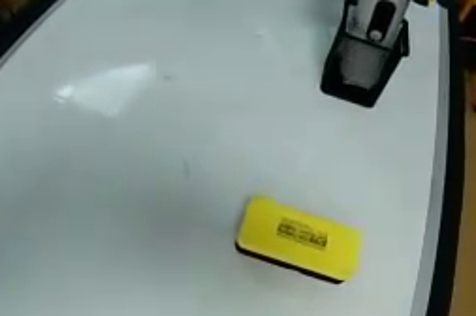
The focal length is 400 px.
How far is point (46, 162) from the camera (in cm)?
37.4
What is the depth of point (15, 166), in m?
0.37
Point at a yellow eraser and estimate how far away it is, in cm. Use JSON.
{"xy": [298, 241], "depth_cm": 34.9}
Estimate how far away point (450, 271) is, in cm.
38.8
